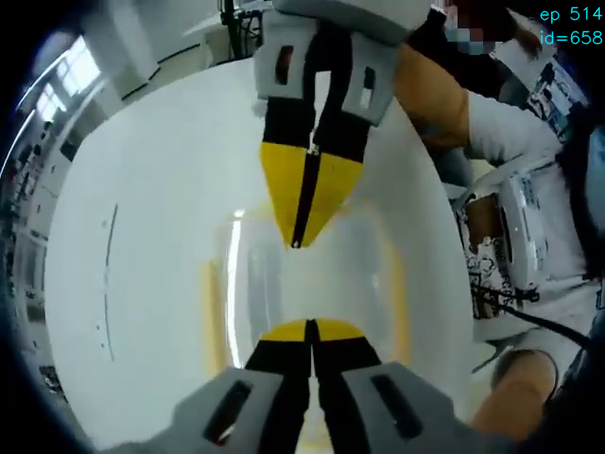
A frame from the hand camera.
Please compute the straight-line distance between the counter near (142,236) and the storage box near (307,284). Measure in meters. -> 0.253
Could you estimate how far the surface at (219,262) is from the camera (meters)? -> 0.213
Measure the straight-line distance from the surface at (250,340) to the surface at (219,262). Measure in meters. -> 0.094
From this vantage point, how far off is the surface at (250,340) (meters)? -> 0.182
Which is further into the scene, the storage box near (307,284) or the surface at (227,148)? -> surface at (227,148)
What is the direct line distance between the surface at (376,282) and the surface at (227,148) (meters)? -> 0.279
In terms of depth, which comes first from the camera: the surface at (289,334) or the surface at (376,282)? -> surface at (289,334)
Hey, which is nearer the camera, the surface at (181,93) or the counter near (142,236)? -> counter near (142,236)
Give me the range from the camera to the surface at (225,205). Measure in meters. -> 0.238
